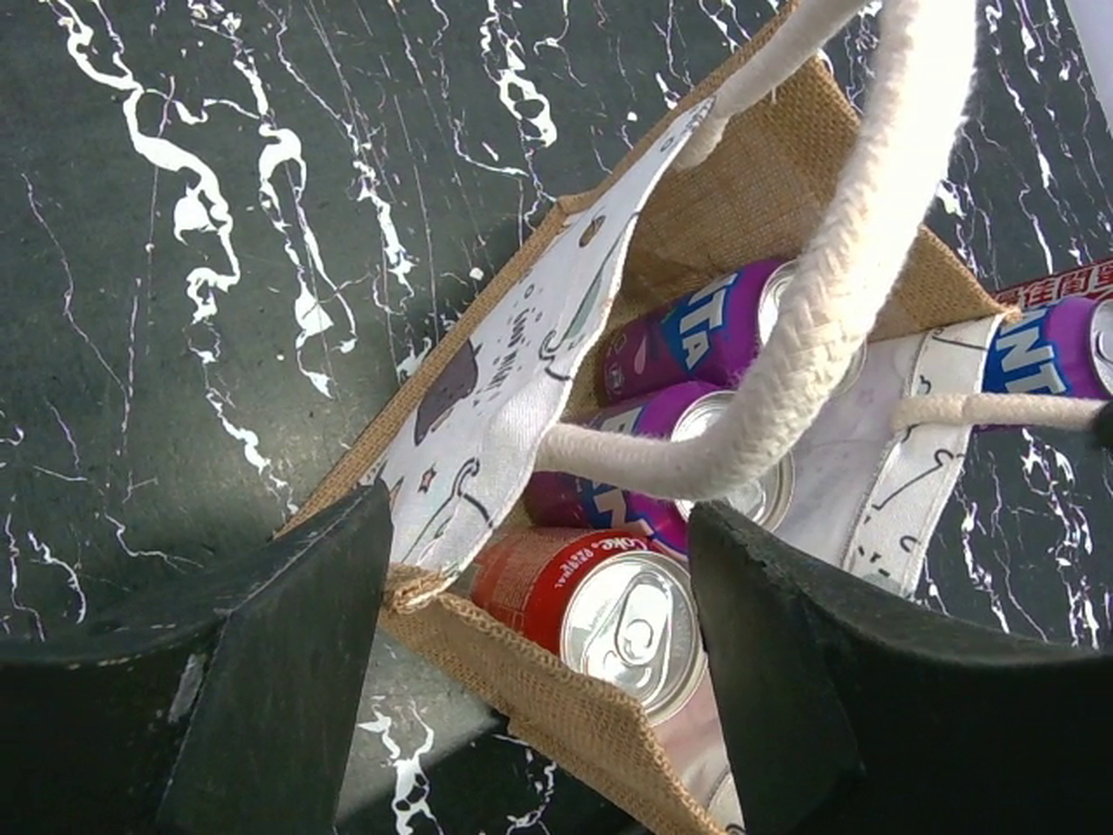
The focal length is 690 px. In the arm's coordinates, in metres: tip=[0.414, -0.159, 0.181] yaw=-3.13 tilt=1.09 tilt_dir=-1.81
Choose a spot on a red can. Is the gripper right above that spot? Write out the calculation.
Red can: pixel (600, 609)
Spot straight below the gripper: (382, 521)
Offset right in the picture ≈ 0.043 m
Offset up in the picture ≈ -0.027 m
Picture right, in the arm's axes = (cos(yaw), sin(yaw)) = (cos(-3.13), sin(-3.13)) = (-1.000, -0.012)
Picture up, in the arm's axes = (-sin(yaw), cos(yaw)) = (0.012, -1.000)
Move = offset right · picture right + offset up · picture up = 0.043 · (-1.000, -0.012) + (-0.027) · (0.012, -1.000) = (-0.043, 0.026) m
New position = tip + move = (0.414, -0.159) + (-0.043, 0.026) = (0.371, -0.133) m
Length of the move = √((-0.043)² + 0.026²) = 0.050 m
Lined up (within 0.02 m)? 0.050 ≥ 0.02, so no
